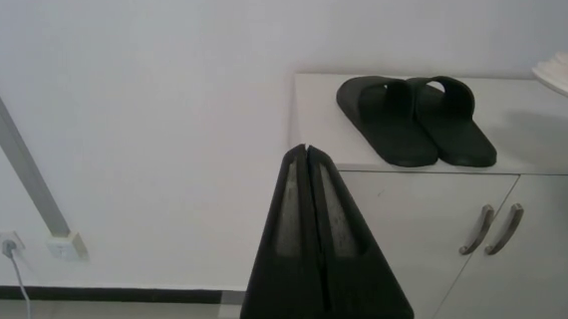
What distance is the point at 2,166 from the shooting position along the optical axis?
0.55 metres

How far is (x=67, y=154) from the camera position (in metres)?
0.54

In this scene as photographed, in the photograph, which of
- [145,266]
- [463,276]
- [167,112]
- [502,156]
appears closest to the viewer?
[502,156]

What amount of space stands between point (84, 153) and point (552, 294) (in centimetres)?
73.7

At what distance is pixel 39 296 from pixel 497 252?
0.95m

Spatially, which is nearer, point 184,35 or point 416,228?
point 416,228

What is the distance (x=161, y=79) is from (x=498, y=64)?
50.5 cm

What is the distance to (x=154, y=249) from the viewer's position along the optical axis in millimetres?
679

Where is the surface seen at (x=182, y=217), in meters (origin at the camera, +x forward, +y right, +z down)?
(0.626, -0.199, 0.115)

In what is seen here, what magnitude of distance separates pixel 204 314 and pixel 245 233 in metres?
0.28

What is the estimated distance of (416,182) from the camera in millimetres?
300

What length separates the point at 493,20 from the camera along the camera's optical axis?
0.46 metres

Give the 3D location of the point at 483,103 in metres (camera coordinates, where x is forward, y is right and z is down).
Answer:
(0.417, 0.257, -0.072)

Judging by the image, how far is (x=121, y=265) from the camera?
0.71m

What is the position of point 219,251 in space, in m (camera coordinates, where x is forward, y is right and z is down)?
(0.687, -0.140, 0.200)

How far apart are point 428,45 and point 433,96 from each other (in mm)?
130

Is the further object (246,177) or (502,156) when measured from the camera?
(246,177)

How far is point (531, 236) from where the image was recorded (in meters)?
0.36

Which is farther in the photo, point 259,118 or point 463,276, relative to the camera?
point 259,118

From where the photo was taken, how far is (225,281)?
75.3cm

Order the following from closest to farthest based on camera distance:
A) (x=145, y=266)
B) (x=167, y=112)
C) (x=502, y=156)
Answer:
(x=502, y=156)
(x=167, y=112)
(x=145, y=266)

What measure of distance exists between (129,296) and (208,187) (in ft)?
1.33

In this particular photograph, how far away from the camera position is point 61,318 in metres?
0.74
